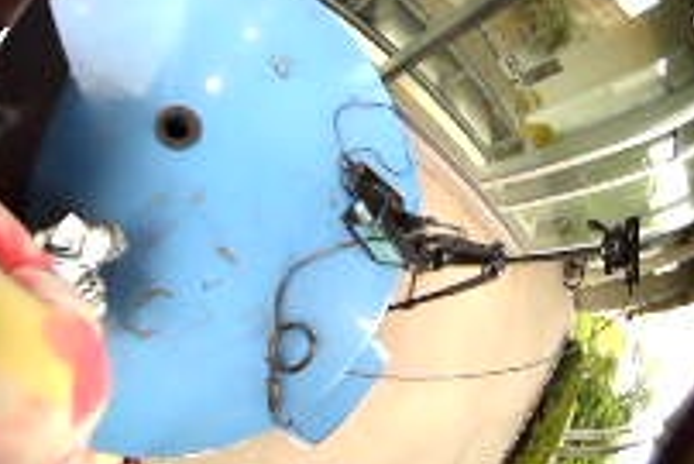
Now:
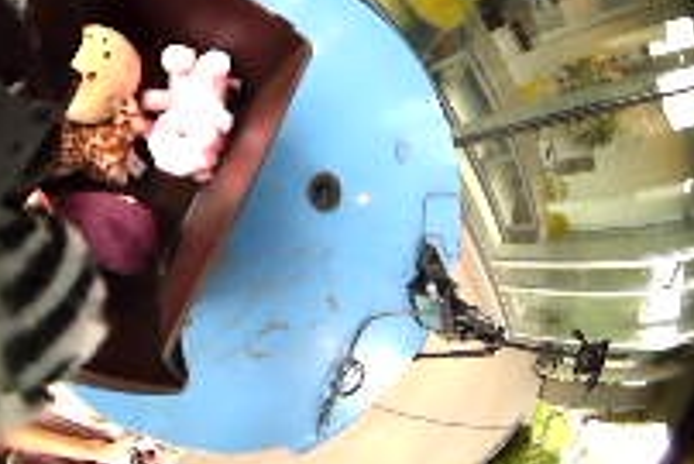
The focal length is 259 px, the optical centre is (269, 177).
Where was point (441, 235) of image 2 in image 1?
[371, 150]
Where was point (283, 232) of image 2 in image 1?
[133, 182]
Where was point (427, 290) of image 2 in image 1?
[357, 212]
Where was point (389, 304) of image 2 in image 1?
[318, 242]
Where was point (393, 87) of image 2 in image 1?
[257, 7]
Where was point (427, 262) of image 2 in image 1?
[359, 183]
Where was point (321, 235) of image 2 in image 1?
[185, 177]
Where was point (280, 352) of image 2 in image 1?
[173, 325]
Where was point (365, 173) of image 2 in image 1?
[231, 96]
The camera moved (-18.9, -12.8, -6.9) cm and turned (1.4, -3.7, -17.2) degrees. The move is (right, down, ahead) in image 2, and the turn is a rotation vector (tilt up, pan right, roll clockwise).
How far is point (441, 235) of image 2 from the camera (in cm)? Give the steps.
Same point in image 1: (371, 150)
Lens distortion: too large to triangulate
Depth ~ 60.1 cm
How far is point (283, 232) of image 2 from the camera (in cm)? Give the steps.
Same point in image 1: (133, 182)
Lens distortion: too large to triangulate
Depth ~ 42.3 cm
